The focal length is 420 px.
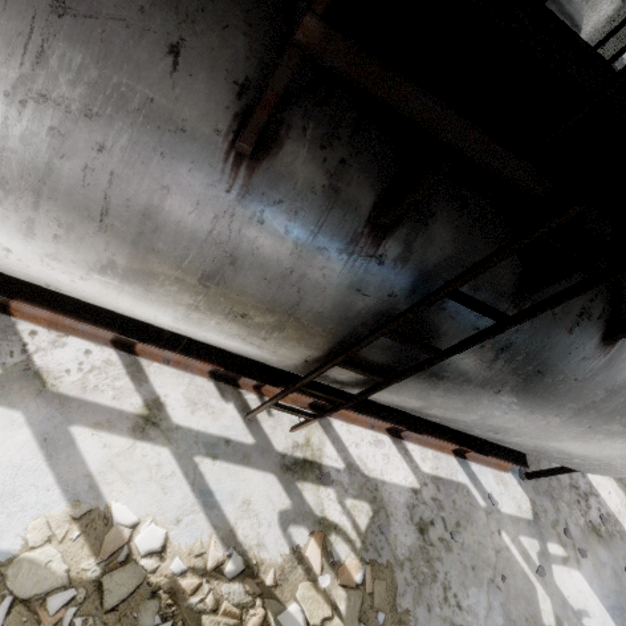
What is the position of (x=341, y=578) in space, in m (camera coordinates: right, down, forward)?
(0.30, 3.02, 4.80)

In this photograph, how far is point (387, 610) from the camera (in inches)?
194

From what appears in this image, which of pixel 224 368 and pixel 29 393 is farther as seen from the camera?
pixel 224 368

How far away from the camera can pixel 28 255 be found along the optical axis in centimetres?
279

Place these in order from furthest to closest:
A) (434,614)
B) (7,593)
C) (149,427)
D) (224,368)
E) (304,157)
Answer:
(434,614) > (224,368) > (149,427) > (7,593) > (304,157)

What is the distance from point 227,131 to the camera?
247 centimetres

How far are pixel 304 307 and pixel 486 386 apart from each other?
1.99 m

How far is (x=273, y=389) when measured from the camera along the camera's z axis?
211 inches

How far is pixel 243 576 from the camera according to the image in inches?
165

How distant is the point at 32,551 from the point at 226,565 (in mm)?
1800

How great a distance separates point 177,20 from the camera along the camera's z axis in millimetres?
2250

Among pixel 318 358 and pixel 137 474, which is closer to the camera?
pixel 318 358

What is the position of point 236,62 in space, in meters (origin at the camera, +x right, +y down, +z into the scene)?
(-0.44, -1.41, 2.40)

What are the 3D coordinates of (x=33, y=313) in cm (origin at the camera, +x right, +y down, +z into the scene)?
(-296, 1, 420)

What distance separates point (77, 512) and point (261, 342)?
234 centimetres

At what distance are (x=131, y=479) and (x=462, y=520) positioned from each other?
15.3 ft

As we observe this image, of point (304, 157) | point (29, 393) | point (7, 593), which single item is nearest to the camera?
point (304, 157)

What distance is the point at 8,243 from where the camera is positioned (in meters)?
2.69

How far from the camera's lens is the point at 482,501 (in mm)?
6623

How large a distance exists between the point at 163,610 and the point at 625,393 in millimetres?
4721

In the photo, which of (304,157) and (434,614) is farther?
(434,614)

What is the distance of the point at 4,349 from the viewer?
12.9 feet

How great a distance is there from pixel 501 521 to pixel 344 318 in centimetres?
523
